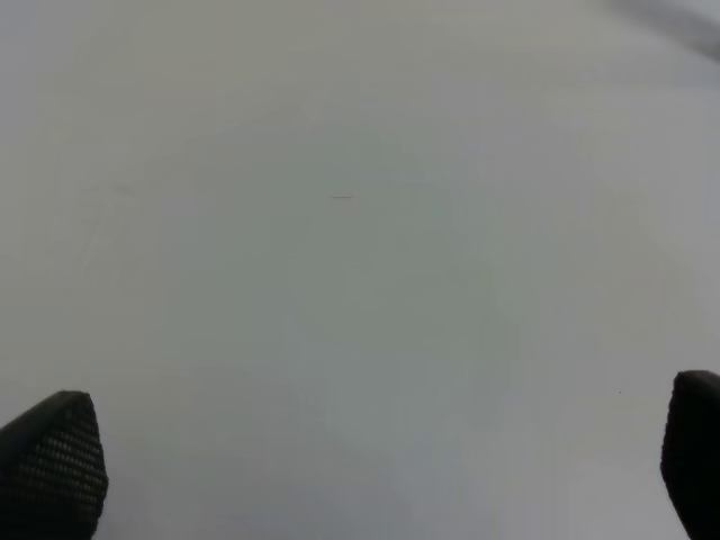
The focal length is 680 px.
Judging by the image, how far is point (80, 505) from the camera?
0.113 m

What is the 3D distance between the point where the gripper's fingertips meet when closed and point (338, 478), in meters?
0.250

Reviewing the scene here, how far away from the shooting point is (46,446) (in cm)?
10.2

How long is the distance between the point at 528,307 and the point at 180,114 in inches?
10.84

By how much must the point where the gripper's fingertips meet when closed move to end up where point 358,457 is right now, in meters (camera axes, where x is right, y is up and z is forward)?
(-0.006, -0.070, 0.243)

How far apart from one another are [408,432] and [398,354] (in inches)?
1.83

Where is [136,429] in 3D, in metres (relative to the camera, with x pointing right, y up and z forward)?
(-0.119, -0.083, 0.363)

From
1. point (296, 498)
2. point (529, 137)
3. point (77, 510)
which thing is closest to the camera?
point (77, 510)

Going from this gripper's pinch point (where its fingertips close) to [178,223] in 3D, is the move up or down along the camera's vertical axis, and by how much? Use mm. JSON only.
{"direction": "up", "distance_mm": 59}

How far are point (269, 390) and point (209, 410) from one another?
3.3 cm

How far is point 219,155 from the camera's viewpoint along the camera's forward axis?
471mm

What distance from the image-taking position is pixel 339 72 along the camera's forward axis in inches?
20.68

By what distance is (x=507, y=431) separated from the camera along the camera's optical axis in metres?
0.376

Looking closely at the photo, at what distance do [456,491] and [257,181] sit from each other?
235 mm

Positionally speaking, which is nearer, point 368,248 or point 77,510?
point 77,510

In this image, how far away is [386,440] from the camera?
369 mm

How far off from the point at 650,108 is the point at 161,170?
1.191 ft

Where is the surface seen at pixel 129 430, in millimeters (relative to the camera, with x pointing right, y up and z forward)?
(-123, -84, 363)

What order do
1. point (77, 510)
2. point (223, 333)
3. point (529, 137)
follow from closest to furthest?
point (77, 510), point (223, 333), point (529, 137)

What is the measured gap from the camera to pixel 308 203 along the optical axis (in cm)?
45.4

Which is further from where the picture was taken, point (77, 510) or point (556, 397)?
point (556, 397)

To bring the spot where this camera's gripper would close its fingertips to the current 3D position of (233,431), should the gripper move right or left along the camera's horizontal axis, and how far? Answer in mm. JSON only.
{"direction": "left", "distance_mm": 73}

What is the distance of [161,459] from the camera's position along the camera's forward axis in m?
0.356

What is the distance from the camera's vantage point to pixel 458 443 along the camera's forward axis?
0.371m

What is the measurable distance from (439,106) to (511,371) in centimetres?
21.7

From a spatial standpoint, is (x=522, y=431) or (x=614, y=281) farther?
(x=614, y=281)

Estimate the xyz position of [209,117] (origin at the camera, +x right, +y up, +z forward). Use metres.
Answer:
(-0.109, 0.110, 0.490)
